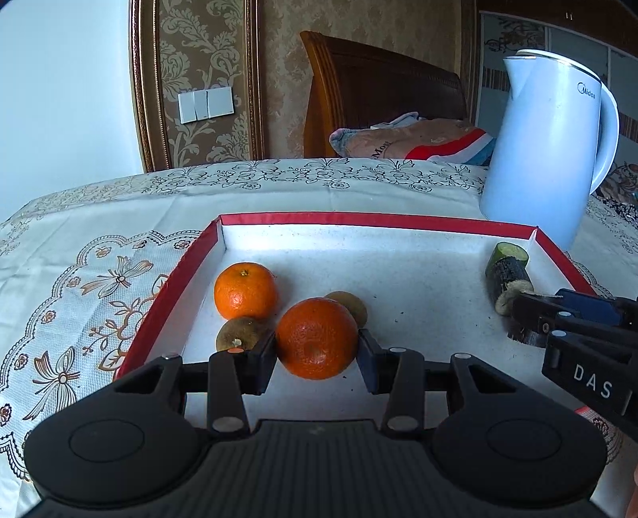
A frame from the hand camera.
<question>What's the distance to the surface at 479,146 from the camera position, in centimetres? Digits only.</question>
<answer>130.5</answer>
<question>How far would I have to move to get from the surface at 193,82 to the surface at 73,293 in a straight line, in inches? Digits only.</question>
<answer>28.4</answer>
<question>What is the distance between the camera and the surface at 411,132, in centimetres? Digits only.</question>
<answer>110.0</answer>
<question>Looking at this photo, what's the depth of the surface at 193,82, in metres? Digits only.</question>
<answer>0.676</answer>
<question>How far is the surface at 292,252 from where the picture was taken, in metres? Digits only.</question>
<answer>0.259</answer>
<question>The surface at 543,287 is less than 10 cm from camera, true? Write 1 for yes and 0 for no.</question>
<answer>0</answer>
